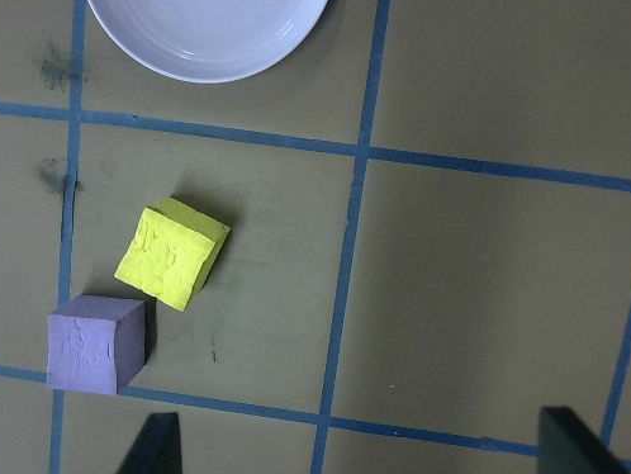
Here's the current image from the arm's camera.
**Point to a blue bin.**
There isn't a blue bin in this view.

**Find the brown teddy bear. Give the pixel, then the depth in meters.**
I don't see a brown teddy bear.

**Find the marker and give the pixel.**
I can't find the marker in this picture.

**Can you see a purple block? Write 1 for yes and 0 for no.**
1

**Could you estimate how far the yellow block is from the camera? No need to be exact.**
0.44 meters.

